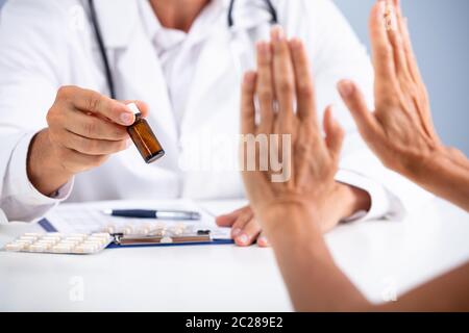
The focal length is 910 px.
Operator: Estimate how far from the lens the clipboard at pixel (138, 238) is.
Robot: 1.10 meters
Operator: The brown glass medicine bottle at pixel (144, 137) or the pen, farther from camera?
Robot: the pen
Operator: How far away from the viewer does the white paper on clipboard at pixel (104, 221) sit?
Robot: 1.20 meters
Operator: What's the distance to the blister pack of pills at pixel (60, 242) from the camera position?
Robot: 1.08 meters
Operator: Depth reading at the surface at (62, 181)?
Robot: 1.17 meters
Operator: Who's farther from the camera here, the surface at (376, 193) or the surface at (128, 33)?
Robot: the surface at (128, 33)
Operator: How far does the camera sit from the surface at (4, 70)?
Robot: 1.35 meters
